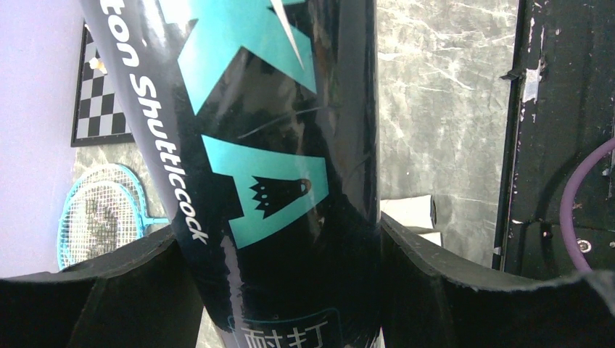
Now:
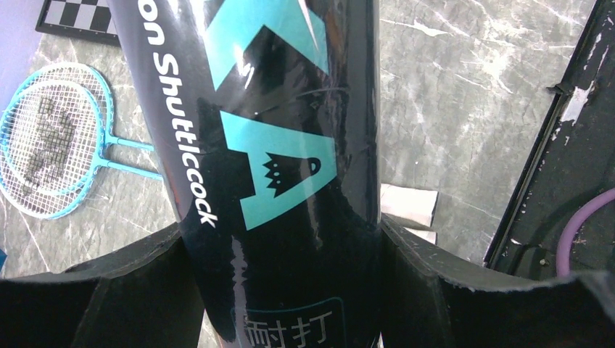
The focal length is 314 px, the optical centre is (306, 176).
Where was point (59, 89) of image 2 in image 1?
[98, 189]
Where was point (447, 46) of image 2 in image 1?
[404, 65]
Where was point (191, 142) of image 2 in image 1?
moved
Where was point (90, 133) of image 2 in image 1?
[129, 220]
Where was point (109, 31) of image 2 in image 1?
[126, 131]
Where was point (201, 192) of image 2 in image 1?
moved
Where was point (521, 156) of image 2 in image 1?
[497, 142]
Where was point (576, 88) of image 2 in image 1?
[528, 70]
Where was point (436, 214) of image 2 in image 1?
[438, 215]
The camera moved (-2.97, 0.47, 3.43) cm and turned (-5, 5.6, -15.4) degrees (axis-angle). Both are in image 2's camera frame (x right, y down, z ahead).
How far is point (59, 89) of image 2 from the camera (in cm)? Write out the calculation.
Same point in image 1: (98, 189)
Lens distortion: small
With the camera's turn undone = (98, 189) rotated by (5, -5.6, 15.4) degrees = (57, 97)
Shift in y = 97 - 89 = 8 px, too small to triangulate
Estimated depth ≈ 46.1 cm
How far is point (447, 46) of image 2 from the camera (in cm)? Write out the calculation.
Same point in image 1: (404, 65)
Lens distortion: small
With the camera's turn undone = (404, 65) rotated by (5, -5.6, 15.4) degrees = (403, 64)
Shift in x = 403 - 447 = -44 px
Pixels from centre = 403 - 306 = 97 px
Depth = (focal length * move right - pixels from centre * move ahead) / shift = (314 * (-2.97) - 97 * 3.43) / (-44) = (-932.58 - 332.71) / (-44) = -1265.29 / (-44) = 28.8 cm
